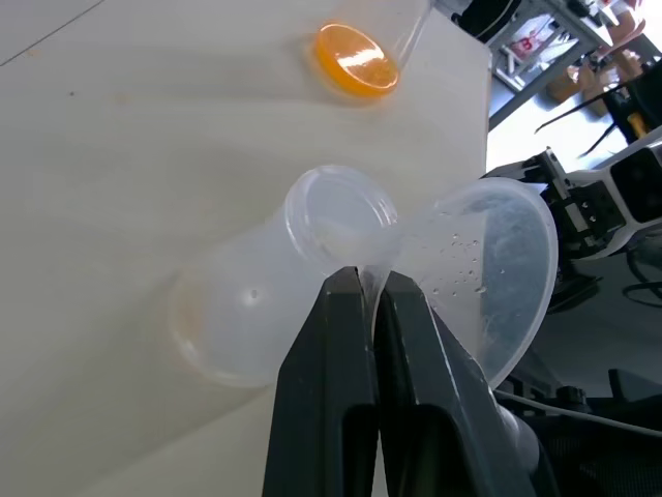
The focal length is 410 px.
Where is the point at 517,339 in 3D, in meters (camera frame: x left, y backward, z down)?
(-0.059, -0.127, 0.028)

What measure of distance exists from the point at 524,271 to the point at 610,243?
212mm

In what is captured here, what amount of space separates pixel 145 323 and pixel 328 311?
16.5 cm

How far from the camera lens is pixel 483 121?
0.452 metres

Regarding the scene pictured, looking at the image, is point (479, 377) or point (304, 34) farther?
point (304, 34)

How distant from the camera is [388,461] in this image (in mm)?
67

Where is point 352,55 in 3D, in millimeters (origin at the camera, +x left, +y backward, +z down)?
(-19, -378, -182)

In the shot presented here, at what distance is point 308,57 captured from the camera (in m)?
0.364

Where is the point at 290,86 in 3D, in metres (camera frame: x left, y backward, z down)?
(0.034, -0.338, -0.136)

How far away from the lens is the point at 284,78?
33.9 centimetres

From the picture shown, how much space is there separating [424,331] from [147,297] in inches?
7.11

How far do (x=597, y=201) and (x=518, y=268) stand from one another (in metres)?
0.215

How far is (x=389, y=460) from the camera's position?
67 mm

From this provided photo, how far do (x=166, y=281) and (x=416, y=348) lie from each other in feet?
0.601

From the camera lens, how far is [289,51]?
1.166 feet

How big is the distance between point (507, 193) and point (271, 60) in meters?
0.281

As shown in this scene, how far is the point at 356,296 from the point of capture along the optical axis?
7.5 centimetres

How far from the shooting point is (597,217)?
289 mm

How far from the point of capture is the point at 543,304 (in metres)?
0.124
